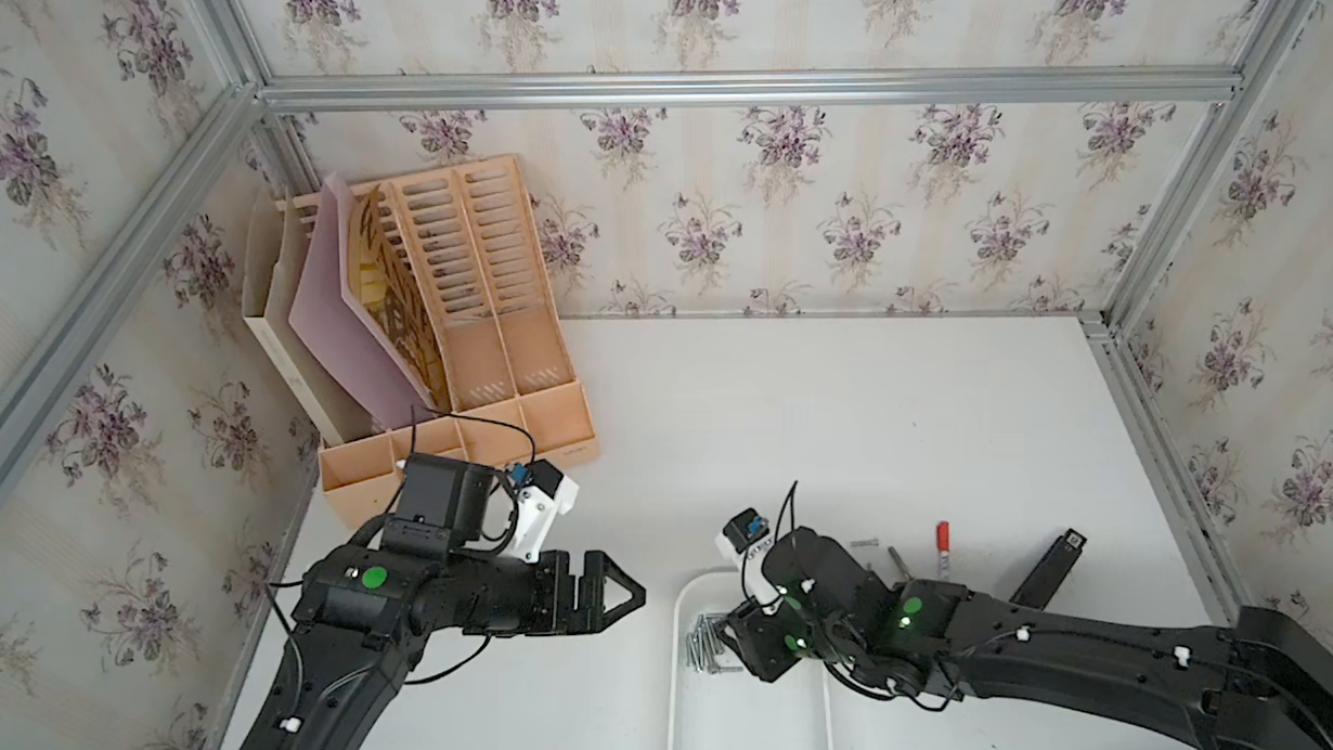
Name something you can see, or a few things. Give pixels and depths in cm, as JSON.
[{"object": "beige folder", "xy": [272, 276], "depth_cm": 84.2}, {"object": "black rectangular object", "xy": [1042, 583], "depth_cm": 94.7}, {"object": "purple folder", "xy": [327, 318], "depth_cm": 85.6}, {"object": "patterned brown book", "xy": [386, 286], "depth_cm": 99.4}]
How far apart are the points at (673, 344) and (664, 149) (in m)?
0.306
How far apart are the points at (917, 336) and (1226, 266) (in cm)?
41.8
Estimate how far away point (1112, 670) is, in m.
0.494
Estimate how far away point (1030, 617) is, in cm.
55.3
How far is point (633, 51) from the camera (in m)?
0.964
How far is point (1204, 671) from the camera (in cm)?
46.2
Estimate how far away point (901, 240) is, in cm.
117.7
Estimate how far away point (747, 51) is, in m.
0.964
